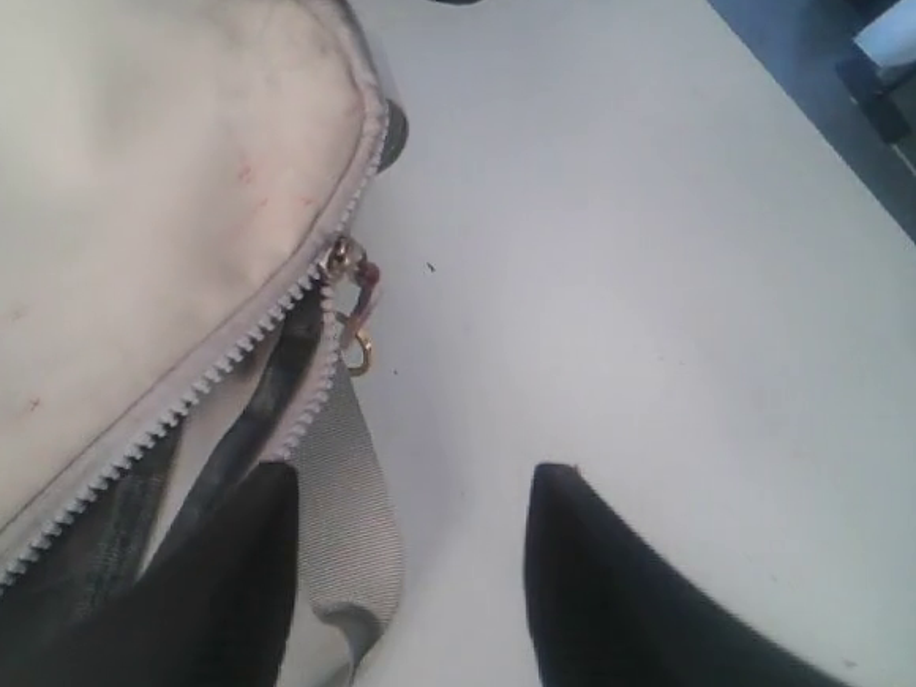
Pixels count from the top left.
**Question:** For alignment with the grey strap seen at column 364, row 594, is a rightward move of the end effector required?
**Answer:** no

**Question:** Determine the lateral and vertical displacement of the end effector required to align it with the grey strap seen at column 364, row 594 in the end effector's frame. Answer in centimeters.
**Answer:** 1.6 to the left, 10.4 down

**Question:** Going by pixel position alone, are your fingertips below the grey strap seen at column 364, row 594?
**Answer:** no

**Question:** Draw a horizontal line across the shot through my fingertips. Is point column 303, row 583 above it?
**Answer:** no

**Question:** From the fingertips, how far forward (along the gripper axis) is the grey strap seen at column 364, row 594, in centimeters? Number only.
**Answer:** 10.1

